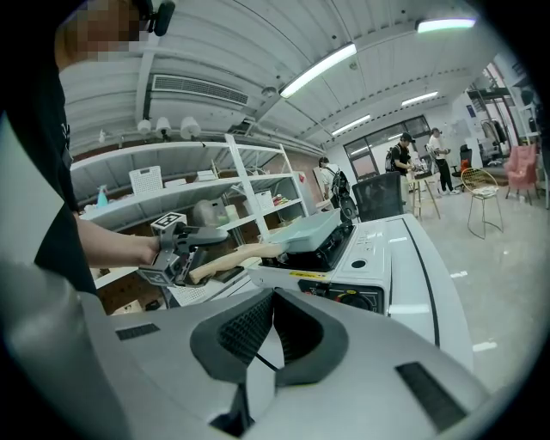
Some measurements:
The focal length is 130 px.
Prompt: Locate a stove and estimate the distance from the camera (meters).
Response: [369, 258], 0.2 m

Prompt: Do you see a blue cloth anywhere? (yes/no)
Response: no

